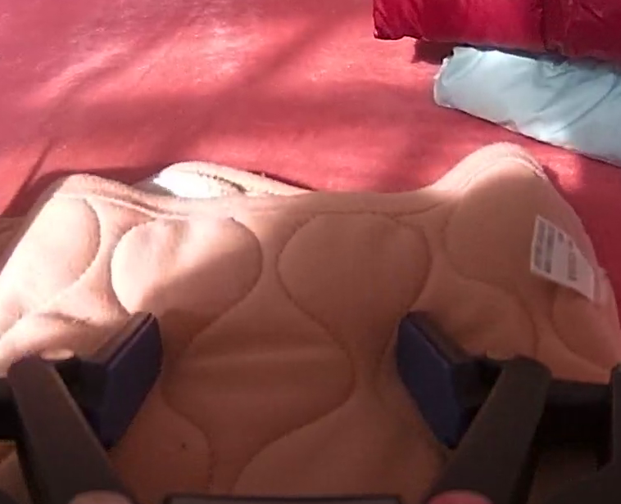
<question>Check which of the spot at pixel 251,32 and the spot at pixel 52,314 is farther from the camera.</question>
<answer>The spot at pixel 251,32 is more distant.</answer>
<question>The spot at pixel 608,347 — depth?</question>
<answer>It's about 4.8 inches away.</answer>
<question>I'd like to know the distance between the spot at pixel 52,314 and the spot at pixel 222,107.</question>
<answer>About 7.0 inches, straight-line.</answer>
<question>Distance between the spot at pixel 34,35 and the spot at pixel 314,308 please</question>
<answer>Somewhere around 15.3 inches.</answer>
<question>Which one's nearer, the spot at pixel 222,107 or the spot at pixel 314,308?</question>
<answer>The spot at pixel 314,308 is the nearer one.</answer>
